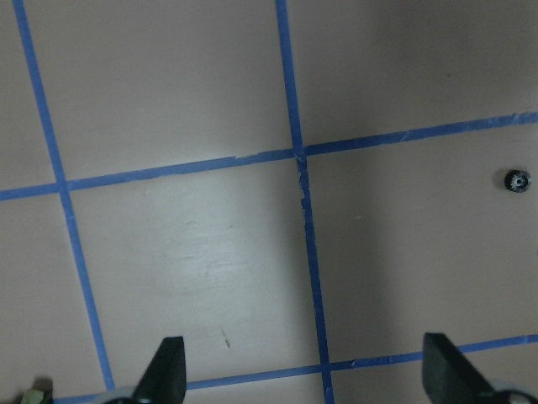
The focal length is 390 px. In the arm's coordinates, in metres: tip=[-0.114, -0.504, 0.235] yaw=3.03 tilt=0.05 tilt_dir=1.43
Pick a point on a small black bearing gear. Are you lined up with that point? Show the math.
Small black bearing gear: pixel (518, 180)
Spot straight below the gripper: (285, 220)
Gap right in the picture ≈ 0.231 m
Gap up in the picture ≈ 0.038 m
Picture right, in the arm's axes = (cos(yaw), sin(yaw)) = (cos(3.03), sin(3.03)) = (-0.994, 0.111)
Picture up, in the arm's axes = (-sin(yaw), cos(yaw)) = (-0.111, -0.994)
Move = gap right × picture right + gap up × picture up = 0.231 × (-0.994, 0.111) + 0.038 × (-0.111, -0.994) = (-0.234, -0.012) m
Target = tip + move = (-0.114, -0.504) + (-0.234, -0.012) = (-0.348, -0.516) m
Distance to move = √((-0.234)² + (-0.012)²) = 0.234 m
Lined up (within 0.02 m)? 0.234 ≥ 0.02, so no
